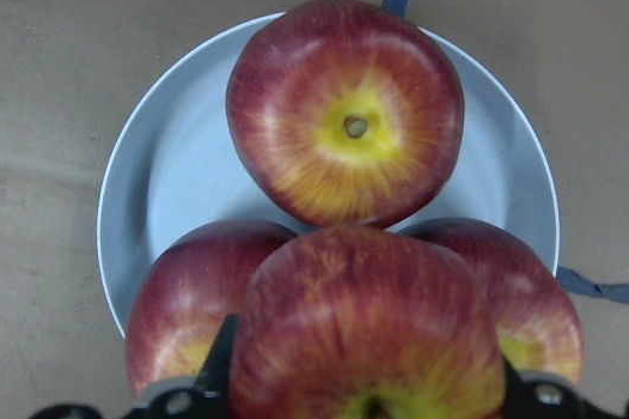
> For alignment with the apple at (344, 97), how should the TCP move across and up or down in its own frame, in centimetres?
left 0.1, then up 7.0
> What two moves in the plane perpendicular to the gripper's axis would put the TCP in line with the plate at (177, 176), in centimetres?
left 6.8, then up 3.5
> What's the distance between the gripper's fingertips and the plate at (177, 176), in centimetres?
11.0
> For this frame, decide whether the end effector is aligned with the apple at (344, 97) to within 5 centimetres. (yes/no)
no
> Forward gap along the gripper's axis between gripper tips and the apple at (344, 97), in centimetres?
1.2
